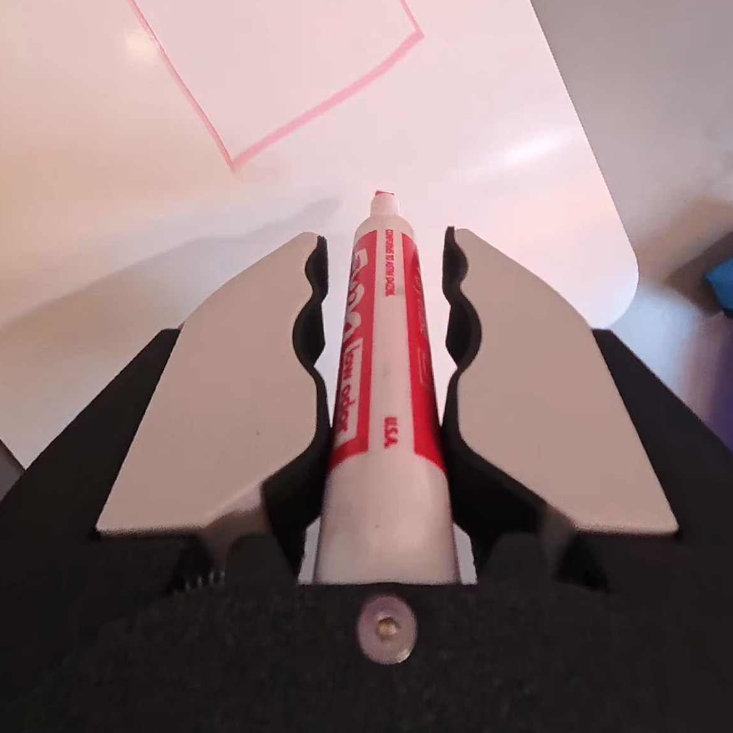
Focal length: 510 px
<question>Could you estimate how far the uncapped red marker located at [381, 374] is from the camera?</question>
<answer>0.083 m</answer>
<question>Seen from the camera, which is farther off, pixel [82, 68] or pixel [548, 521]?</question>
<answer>pixel [82, 68]</answer>
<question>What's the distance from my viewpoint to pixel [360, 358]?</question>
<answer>0.088 m</answer>
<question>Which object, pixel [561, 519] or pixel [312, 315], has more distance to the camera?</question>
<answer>pixel [312, 315]</answer>
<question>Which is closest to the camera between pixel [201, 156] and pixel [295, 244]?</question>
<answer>pixel [295, 244]</answer>
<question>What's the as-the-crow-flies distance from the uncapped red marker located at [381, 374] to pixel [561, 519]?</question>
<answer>0.033 m</answer>
